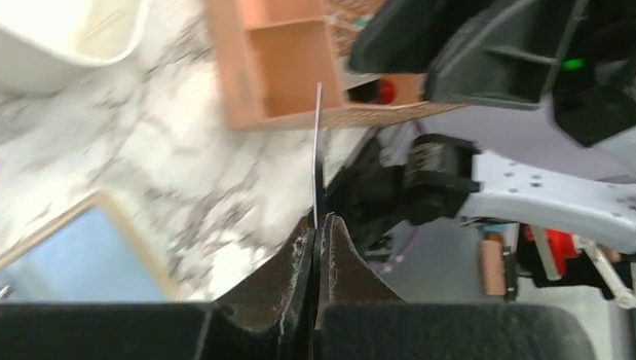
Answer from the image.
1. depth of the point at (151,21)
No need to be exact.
36cm from the camera.
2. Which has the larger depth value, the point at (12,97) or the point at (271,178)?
Looks like the point at (271,178).
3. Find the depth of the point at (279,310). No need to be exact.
Estimated at 7cm.
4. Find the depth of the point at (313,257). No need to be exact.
Its depth is about 11cm.
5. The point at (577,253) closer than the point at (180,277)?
no
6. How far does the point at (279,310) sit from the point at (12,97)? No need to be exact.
The distance is about 27cm.
